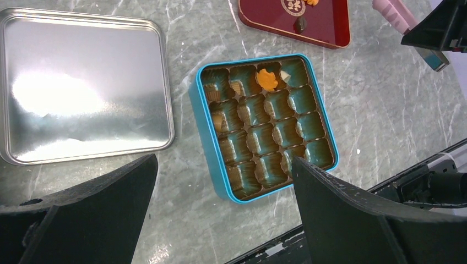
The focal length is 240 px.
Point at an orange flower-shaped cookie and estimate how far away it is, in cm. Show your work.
Position in the image: (268, 82)
Endpoints: (259, 71), (275, 87)
Apparent size = √((275 - 259)² + (87 - 71)²) = 23 px
Physical size ≈ 3.5 cm
Distance from the camera = focal length × physical size / apparent size = 240 × 3.5 / 23 = 36.5 cm
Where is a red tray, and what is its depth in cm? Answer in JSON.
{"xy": [266, 15], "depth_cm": 42.0}
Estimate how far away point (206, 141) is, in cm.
31.5
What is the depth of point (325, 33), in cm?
46.7
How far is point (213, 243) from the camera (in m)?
0.33
